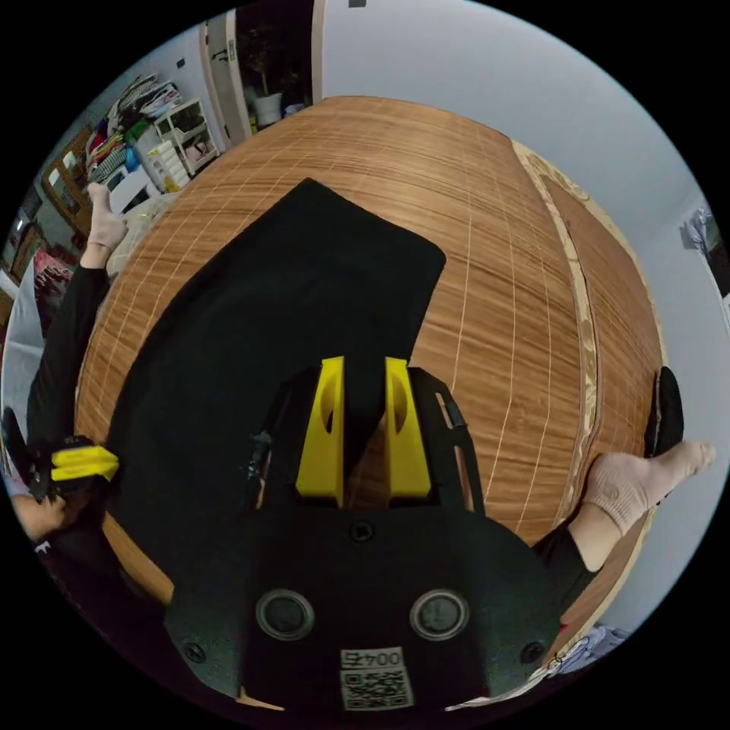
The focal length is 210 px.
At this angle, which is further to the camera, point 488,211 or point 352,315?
point 488,211

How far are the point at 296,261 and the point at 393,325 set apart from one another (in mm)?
142

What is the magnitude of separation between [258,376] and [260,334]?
0.048 meters

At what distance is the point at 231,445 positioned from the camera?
195mm

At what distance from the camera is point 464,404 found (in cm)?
22.8

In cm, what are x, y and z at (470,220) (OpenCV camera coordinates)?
(17.9, -25.9, 29.1)

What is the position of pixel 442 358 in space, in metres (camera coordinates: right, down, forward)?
(0.087, -0.014, 0.238)

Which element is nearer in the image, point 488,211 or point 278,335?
point 278,335

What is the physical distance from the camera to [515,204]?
32.3cm

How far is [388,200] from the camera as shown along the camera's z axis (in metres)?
0.291

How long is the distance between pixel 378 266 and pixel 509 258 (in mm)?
239

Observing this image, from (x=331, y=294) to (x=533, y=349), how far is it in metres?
0.283

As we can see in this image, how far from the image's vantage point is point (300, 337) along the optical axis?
220mm

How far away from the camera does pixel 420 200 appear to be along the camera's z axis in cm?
29.5

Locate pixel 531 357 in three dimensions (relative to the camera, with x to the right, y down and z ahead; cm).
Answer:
(23.0, -1.9, 24.7)

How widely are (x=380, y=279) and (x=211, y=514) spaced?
13.47 inches

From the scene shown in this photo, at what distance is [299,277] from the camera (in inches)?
9.01

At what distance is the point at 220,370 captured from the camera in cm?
20.8

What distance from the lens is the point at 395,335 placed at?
0.227 m

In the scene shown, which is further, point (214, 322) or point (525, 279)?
point (525, 279)

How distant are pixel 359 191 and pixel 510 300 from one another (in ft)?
1.009
